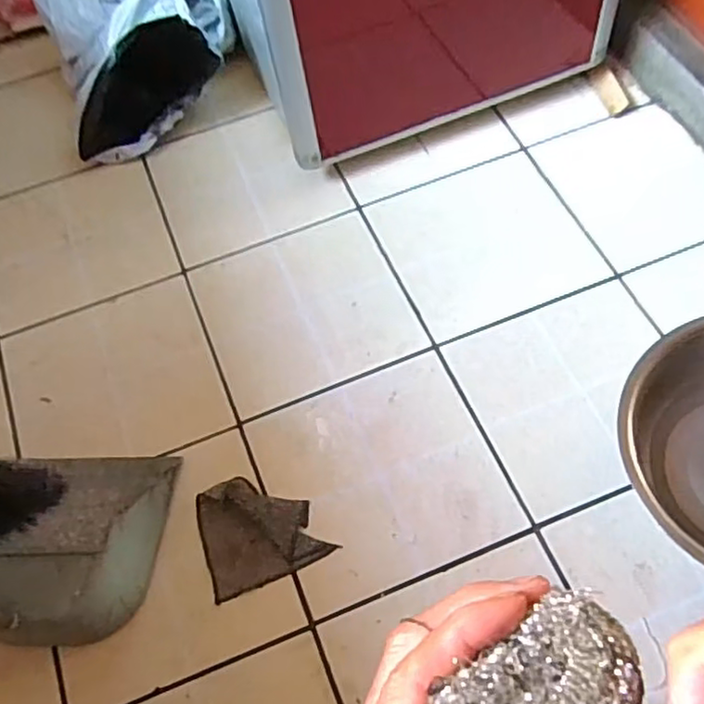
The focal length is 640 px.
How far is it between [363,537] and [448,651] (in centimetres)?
61.7

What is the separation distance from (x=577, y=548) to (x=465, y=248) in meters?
0.496

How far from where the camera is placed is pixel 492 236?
3.424 feet

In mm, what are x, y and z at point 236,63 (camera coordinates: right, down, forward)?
(-205, -502, 1284)

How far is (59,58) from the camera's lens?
4.281ft

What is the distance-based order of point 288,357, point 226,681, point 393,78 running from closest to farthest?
point 226,681 < point 288,357 < point 393,78

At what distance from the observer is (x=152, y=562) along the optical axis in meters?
0.805

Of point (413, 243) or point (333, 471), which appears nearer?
point (333, 471)

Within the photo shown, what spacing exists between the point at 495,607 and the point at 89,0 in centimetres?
130.8

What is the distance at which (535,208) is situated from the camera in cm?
106.2

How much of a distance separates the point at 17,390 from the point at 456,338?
0.651 meters

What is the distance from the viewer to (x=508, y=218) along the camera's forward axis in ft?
3.489

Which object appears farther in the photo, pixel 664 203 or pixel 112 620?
pixel 664 203

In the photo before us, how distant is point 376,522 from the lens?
0.804 m

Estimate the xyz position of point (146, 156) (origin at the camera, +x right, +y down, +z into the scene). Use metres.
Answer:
(-0.353, -0.323, 1.212)

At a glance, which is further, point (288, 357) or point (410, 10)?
point (410, 10)

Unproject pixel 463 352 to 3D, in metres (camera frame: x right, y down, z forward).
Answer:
(0.159, 0.008, 0.923)

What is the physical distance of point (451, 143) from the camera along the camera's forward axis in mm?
1157

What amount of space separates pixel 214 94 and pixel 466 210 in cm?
51.4

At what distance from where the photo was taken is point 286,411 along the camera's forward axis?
91.2cm

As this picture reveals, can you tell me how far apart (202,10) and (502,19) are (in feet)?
1.740

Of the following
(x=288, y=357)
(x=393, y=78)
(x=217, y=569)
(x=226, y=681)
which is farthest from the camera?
(x=393, y=78)

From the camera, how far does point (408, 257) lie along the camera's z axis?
1035mm
